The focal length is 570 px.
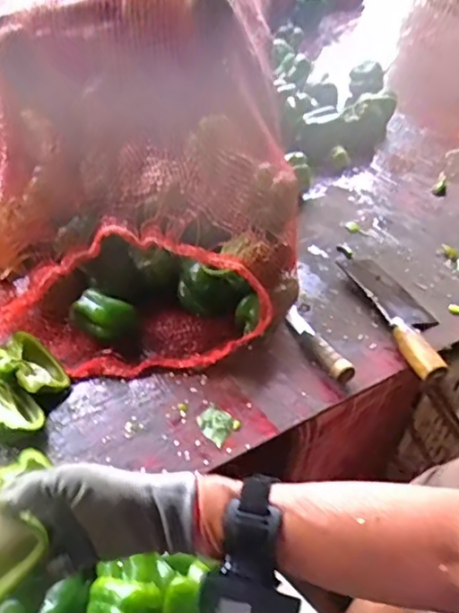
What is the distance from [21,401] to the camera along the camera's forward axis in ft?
2.071

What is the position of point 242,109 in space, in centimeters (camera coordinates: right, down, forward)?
(1.0, -23.3, 78.2)

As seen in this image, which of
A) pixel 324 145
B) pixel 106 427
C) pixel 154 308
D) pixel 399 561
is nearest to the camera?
pixel 399 561

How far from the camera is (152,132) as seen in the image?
749 millimetres

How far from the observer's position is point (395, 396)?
93.0 centimetres

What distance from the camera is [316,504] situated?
368mm

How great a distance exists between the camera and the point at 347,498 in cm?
36.6

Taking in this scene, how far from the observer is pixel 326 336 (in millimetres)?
779

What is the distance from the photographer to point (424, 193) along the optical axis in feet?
3.547

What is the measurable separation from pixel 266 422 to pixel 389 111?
792mm

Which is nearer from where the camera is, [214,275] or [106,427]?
[106,427]

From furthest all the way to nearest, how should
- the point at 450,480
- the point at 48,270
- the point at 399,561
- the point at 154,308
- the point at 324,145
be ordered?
the point at 324,145 > the point at 154,308 > the point at 48,270 > the point at 450,480 > the point at 399,561

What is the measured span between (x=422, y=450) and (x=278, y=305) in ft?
1.127

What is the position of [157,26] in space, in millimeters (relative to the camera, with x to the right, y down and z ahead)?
(-96, -332, 784)

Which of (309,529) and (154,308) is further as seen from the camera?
(154,308)

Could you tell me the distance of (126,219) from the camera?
2.374ft

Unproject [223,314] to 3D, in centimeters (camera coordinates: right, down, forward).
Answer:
(-1.0, 1.5, 75.8)

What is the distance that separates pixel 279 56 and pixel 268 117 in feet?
2.170

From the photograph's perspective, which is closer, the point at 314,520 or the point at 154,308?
the point at 314,520

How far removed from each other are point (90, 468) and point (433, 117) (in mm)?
1566

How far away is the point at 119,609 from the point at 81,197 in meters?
0.506

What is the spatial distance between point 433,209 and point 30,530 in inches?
34.37

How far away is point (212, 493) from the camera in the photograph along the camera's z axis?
0.378 meters
